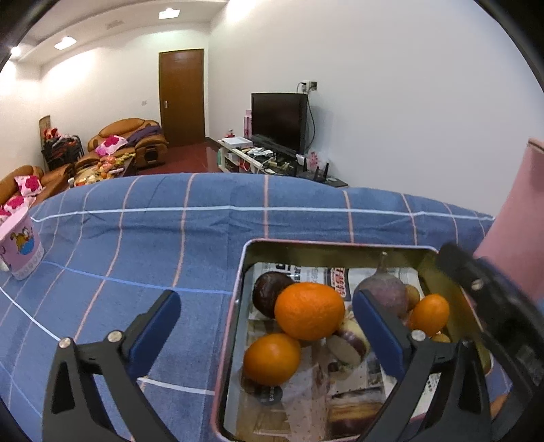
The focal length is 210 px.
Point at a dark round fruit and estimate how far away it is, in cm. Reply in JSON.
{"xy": [268, 294], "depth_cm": 15.1}
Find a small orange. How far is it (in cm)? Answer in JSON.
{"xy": [429, 314], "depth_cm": 12.9}
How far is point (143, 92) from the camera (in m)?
2.75
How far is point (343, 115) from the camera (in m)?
1.10
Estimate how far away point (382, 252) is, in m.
0.18
